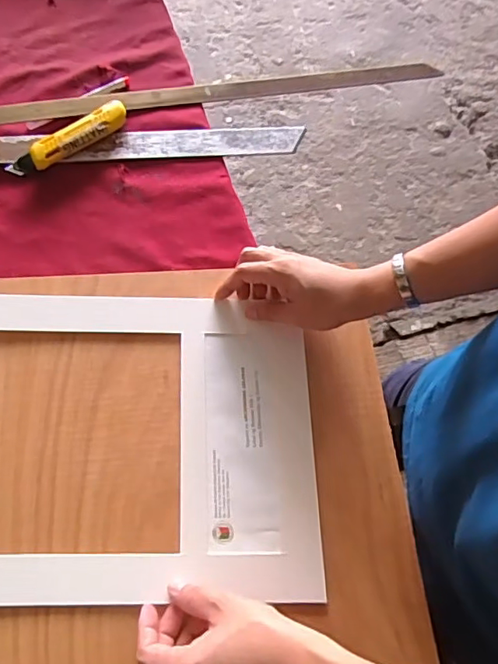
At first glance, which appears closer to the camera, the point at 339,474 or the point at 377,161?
the point at 339,474

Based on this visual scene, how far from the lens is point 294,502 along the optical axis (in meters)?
0.514

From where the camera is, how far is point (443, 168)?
165.4cm

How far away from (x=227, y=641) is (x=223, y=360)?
239 mm

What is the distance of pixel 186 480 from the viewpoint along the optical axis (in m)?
0.501

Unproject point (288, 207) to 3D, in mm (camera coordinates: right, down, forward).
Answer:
(103, -365, 1525)

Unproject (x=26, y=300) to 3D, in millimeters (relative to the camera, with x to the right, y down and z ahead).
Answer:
(-232, -34, 521)

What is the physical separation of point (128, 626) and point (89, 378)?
215mm

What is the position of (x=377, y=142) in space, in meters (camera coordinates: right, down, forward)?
(0.384, -0.588, 1.644)

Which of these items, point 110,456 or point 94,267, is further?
point 94,267

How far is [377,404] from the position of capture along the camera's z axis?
1.830ft

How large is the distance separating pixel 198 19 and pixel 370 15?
1.973ft

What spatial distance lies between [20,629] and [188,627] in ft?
0.459

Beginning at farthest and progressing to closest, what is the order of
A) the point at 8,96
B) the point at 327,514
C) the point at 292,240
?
1. the point at 292,240
2. the point at 8,96
3. the point at 327,514

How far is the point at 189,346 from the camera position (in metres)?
0.536

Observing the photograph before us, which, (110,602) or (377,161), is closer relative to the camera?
(110,602)

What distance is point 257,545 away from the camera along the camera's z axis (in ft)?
1.624

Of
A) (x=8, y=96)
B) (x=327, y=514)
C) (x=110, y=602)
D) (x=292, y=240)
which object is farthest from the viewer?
(x=292, y=240)

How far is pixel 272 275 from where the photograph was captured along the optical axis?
0.508m

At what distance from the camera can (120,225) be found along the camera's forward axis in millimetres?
575

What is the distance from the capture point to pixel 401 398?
2.234 ft

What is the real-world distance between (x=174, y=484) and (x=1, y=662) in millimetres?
197

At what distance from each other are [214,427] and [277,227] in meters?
1.055
